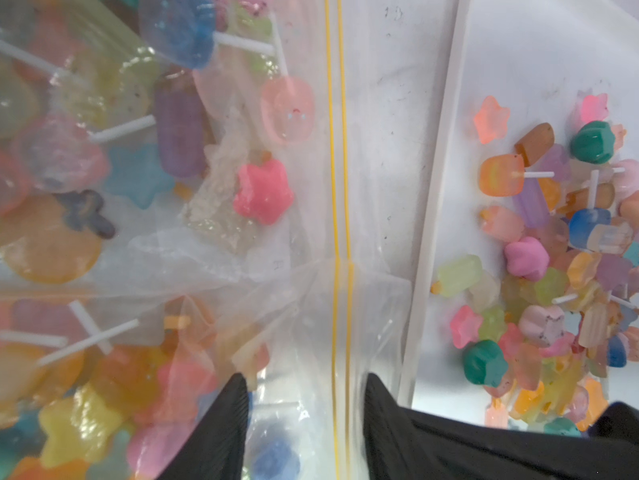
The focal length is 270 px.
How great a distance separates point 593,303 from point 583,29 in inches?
6.02

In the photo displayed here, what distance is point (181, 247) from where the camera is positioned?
99 mm

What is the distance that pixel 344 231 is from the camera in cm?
12.3

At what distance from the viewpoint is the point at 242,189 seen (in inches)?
3.80

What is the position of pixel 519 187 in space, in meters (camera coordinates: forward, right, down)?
(0.147, 0.106, -0.026)

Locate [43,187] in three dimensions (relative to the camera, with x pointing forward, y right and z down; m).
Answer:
(0.079, -0.085, -0.015)

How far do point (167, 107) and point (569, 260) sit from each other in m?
0.210

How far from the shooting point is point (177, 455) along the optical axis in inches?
2.36

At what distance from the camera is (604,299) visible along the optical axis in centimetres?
17.1

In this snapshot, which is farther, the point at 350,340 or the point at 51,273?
the point at 350,340

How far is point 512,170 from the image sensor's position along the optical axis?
145 millimetres

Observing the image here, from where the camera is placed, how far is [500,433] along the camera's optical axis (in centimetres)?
8.8

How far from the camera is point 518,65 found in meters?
0.150

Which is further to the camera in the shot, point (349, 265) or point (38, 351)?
point (349, 265)

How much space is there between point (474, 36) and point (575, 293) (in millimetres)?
143

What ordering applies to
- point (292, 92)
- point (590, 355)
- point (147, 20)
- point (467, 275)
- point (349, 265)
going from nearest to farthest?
1. point (147, 20)
2. point (292, 92)
3. point (349, 265)
4. point (467, 275)
5. point (590, 355)

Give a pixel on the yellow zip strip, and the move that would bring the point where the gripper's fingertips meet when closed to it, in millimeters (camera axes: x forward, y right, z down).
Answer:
(335, 332), offset (31, 11, -9)
